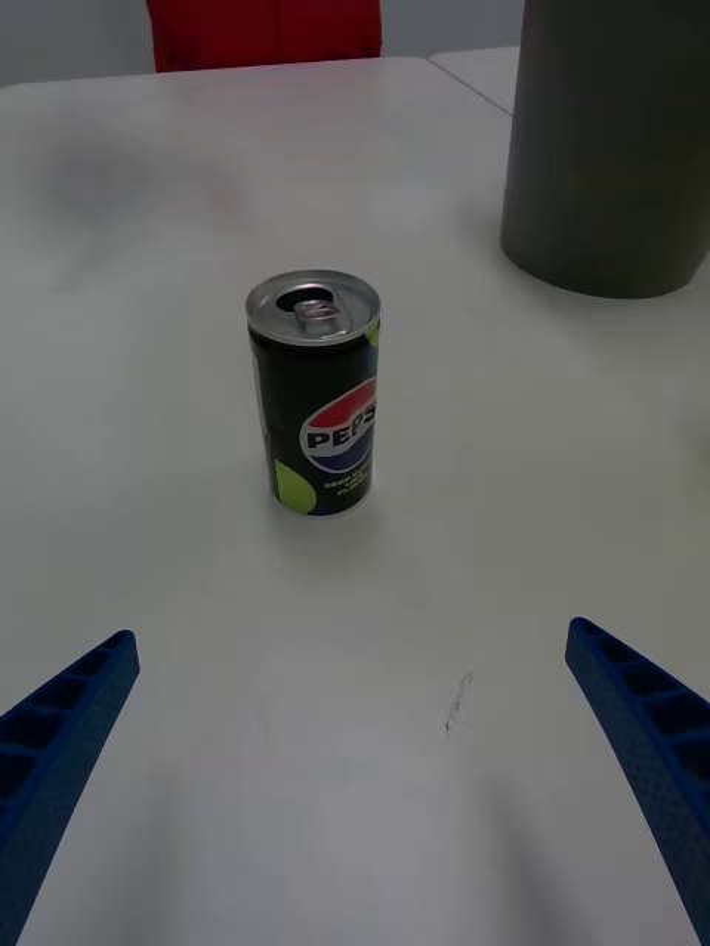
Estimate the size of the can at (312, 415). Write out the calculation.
True size ≈ 10.9 cm
Endpoints: (312, 271), (312, 515)
Size in pixels = 515 - 271 = 244 px
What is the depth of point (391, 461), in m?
0.303
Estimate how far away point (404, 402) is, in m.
0.336
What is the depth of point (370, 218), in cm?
49.9
